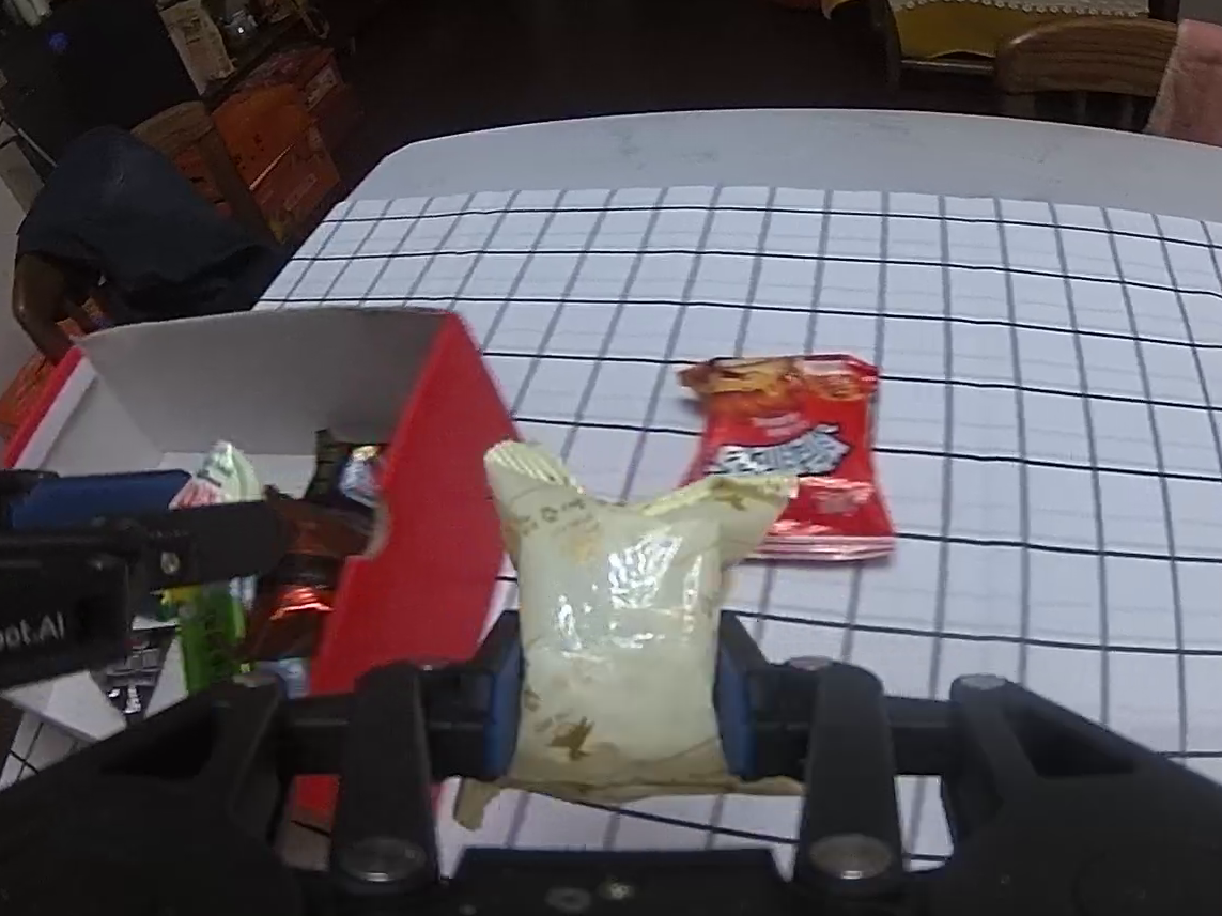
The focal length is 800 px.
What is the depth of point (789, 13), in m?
2.310
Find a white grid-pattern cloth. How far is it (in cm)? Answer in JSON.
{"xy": [1186, 484], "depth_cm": 32.4}
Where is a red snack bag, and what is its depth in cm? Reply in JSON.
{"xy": [776, 413], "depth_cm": 36.6}
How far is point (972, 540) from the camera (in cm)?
33.8
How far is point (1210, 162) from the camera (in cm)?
46.4
